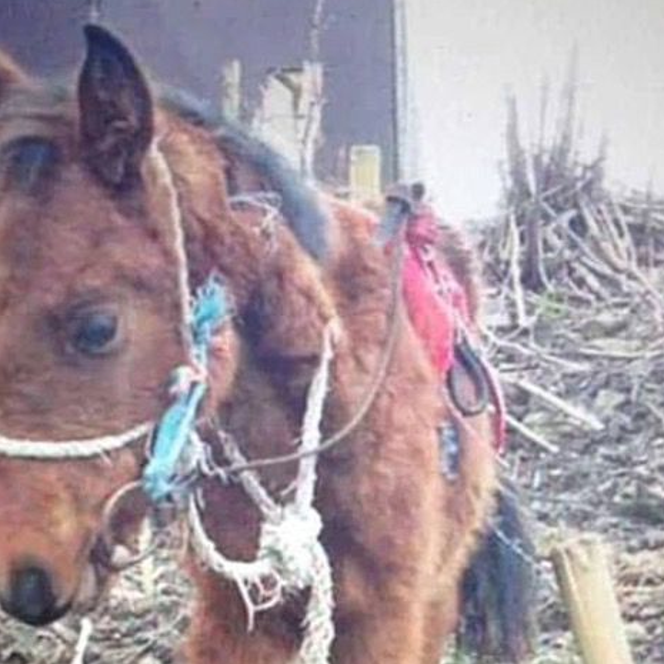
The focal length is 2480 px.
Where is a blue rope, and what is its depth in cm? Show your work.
Location: (186, 397)
Endpoints: (157, 503), (217, 277)
Apparent size = √((217 − 157)² + (503 − 277)²) = 234 px
Actual size ≈ 23.0 cm
Depth = focal length × actual size ÷ apparent size = 2480 × 23.0 ÷ 234 = 243.8 cm
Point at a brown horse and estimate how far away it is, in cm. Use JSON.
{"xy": [380, 497], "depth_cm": 262.1}
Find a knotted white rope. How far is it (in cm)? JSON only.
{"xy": [279, 524], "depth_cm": 253.6}
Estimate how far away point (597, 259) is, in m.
3.512
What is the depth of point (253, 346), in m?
2.589
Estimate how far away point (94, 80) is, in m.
2.404
